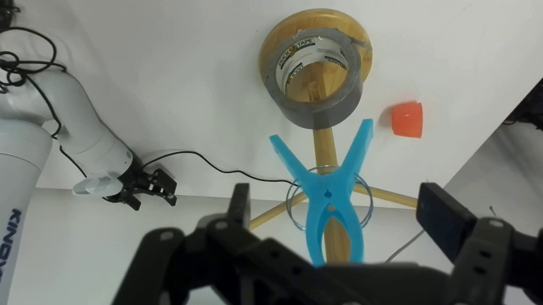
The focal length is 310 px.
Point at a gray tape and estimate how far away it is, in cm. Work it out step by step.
Position in the image: (319, 45)
Opposite edges: (294, 35), (339, 122)
Span in pixels = √((339 - 294)² + (122 - 35)²) = 98 px
True span ≈ 11.0 cm
Depth = focal length · true span / span in pixels = 310 · 11.0 / 98 = 34.8 cm
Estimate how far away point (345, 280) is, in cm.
8.8
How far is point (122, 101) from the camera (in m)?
0.528
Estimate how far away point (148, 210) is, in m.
0.742
